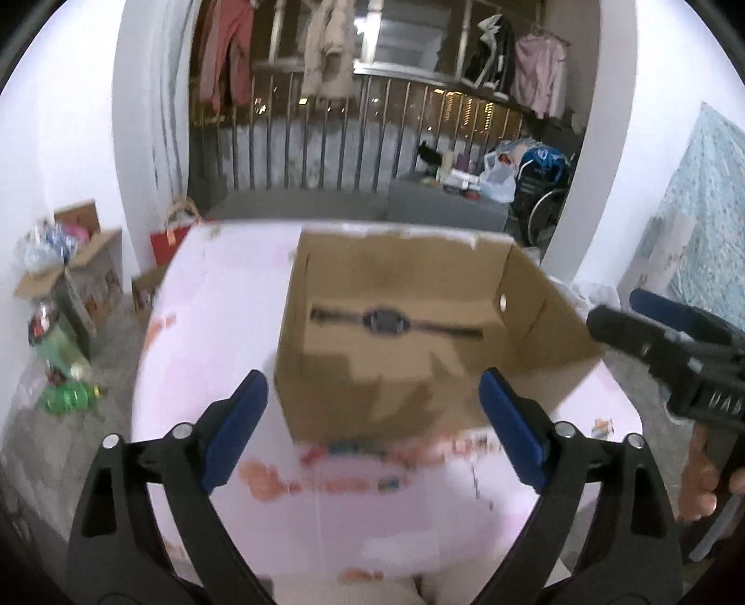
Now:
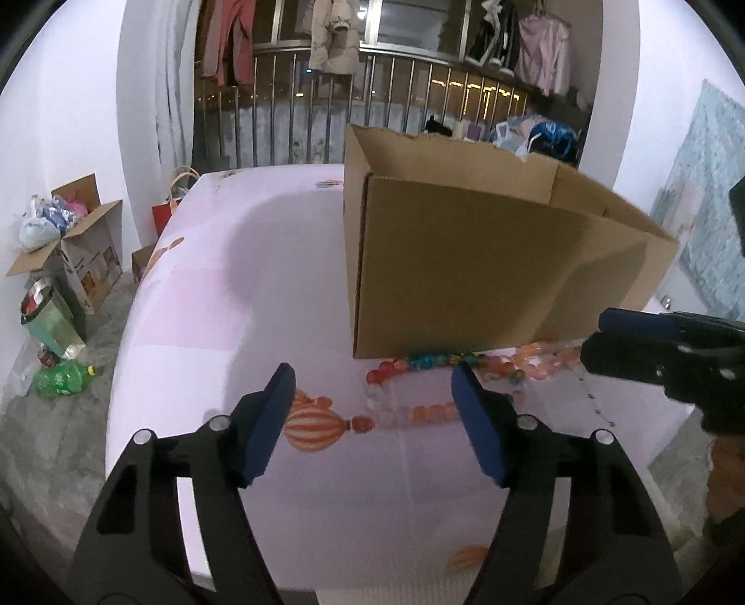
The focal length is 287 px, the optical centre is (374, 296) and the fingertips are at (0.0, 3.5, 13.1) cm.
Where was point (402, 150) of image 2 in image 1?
[352, 252]
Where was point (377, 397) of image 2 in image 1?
[306, 472]
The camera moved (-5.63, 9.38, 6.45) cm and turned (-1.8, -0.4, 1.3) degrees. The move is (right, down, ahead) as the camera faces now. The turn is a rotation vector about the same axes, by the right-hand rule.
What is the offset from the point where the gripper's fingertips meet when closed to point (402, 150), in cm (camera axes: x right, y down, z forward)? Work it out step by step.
Match in image 1: (352, 252)
Lens distortion: too large to triangulate
Depth ~ 29.5 cm
Right of the camera ~ 3.2 cm
Down from the camera ~ -16.6 cm
From the fingertips = (right, down, depth) - fingertips = (3.2, -16.6, 29.5) - (0.0, 3.5, 13.1) = (3.2, -20.1, 16.4) cm
Between the fingers? no
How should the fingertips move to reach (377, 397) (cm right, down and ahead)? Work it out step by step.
Match in image 1: (306, 472)
Lens distortion: too large to triangulate
Depth ~ 15.6 cm
Right of the camera ~ 0.2 cm
Down from the camera ~ 5.7 cm
From the fingertips = (right, down, depth) - fingertips = (0.2, 5.7, 15.6) - (0.0, 3.5, 13.1) = (0.2, 2.2, 2.5) cm
Between the fingers? no
